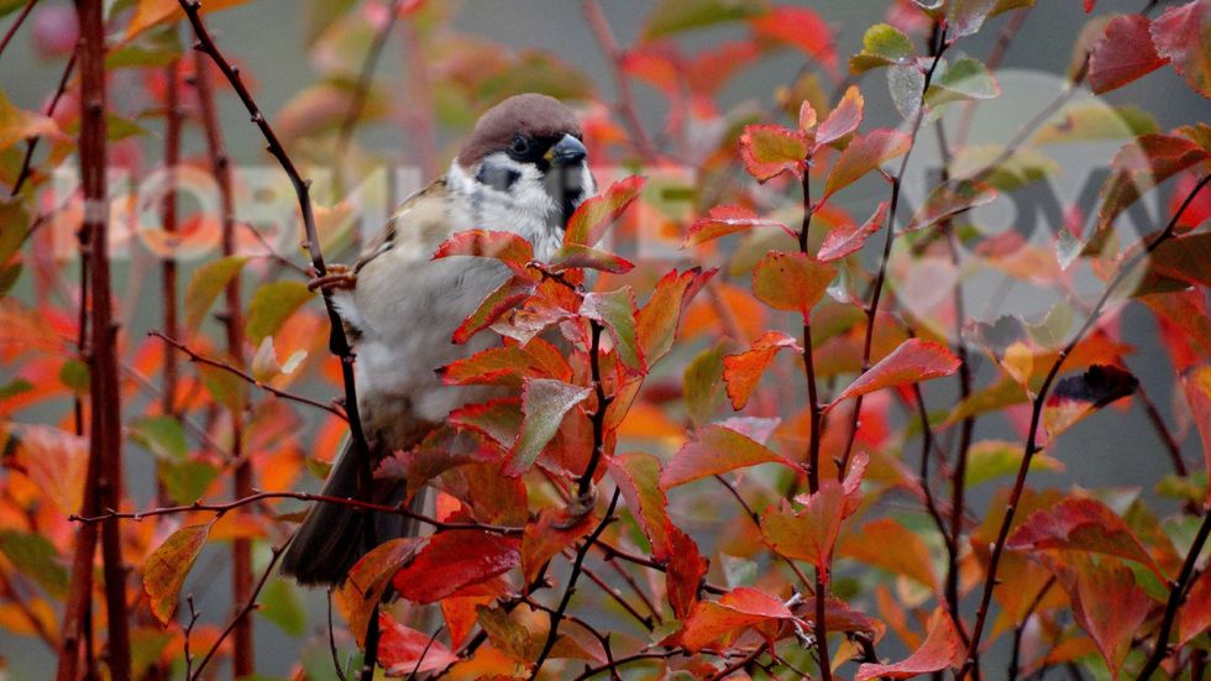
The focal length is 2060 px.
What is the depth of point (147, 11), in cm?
49.2
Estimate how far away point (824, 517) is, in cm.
38.7
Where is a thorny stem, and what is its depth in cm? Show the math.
Position in the image: (294, 496)
Opposite edges: (68, 518), (524, 529)
Size in pixels = sqrt((524 - 68)^2 + (529 - 518)^2) = 456 px
Actual size: about 9.4 cm
Depth = focal length * actual size / size in pixels = 2060 * 9.4 / 456 = 42.5 cm
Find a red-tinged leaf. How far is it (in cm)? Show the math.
Position in the image: (1081, 533)
Opposite edges: (1022, 523), (1147, 550)
Size in pixels = sqrt((1147 - 1022)^2 + (550 - 523)^2) = 128 px
Actual size: about 2.6 cm
Depth = focal length * actual size / size in pixels = 2060 * 2.6 / 128 = 41.8 cm
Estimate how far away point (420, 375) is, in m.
0.59
